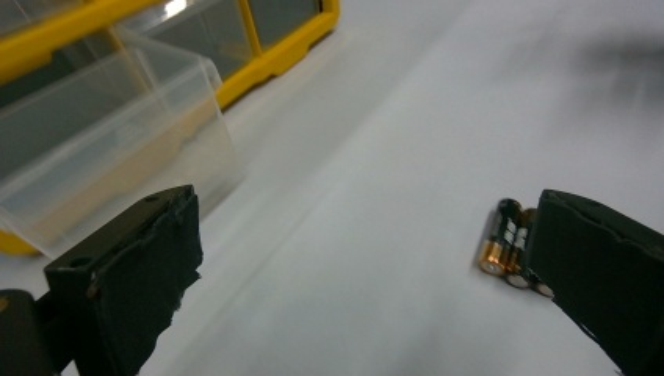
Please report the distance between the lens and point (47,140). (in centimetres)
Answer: 21.5
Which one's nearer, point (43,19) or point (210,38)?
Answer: point (43,19)
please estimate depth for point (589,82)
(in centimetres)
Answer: 30.0
